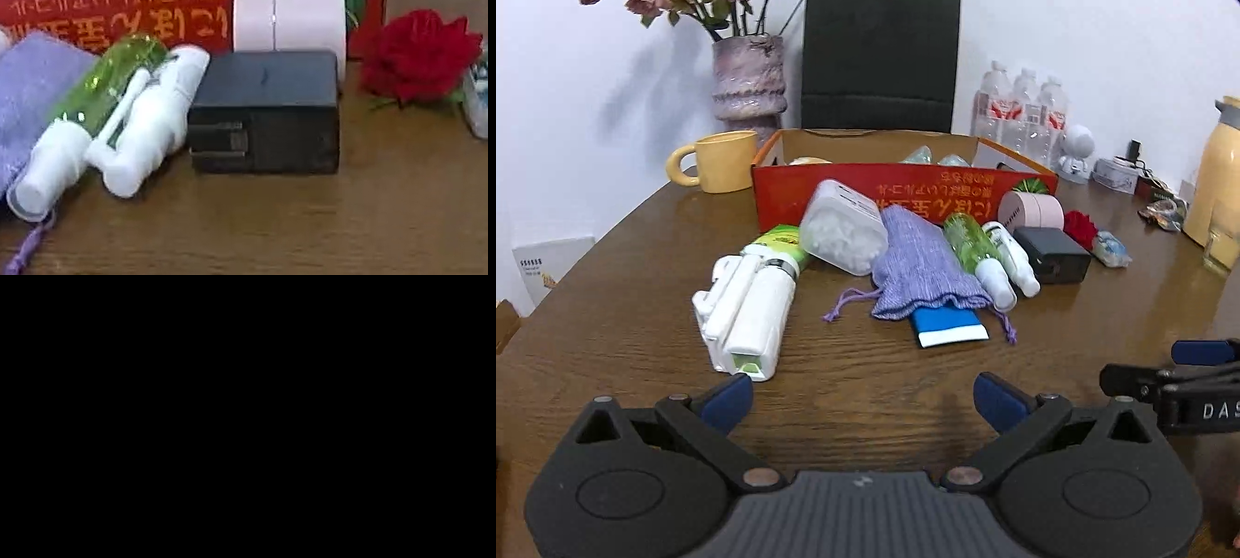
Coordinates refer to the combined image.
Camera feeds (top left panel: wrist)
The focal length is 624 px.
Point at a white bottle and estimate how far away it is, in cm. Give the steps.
Location: (151, 116)
Edges: (134, 101), (183, 142)
Size in pixels = √((183 - 134)² + (142 - 101)²) = 64 px
Physical size ≈ 2.6 cm
Depth = focal length × physical size / size in pixels = 624 × 2.6 / 64 = 25.4 cm
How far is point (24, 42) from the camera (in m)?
0.307
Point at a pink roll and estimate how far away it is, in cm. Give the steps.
Location: (289, 17)
Edges: (232, 29), (347, 29)
Size in pixels = 347 - 232 = 115 px
Physical size ≈ 5.0 cm
Depth = focal length × physical size / size in pixels = 624 × 5.0 / 115 = 27.1 cm
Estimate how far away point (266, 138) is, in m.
0.234
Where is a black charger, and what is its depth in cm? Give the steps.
Location: (266, 112)
Edges: (190, 113), (339, 113)
Size in pixels = 339 - 190 = 149 px
Physical size ≈ 5.6 cm
Depth = focal length × physical size / size in pixels = 624 × 5.6 / 149 = 23.5 cm
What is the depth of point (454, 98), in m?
0.276
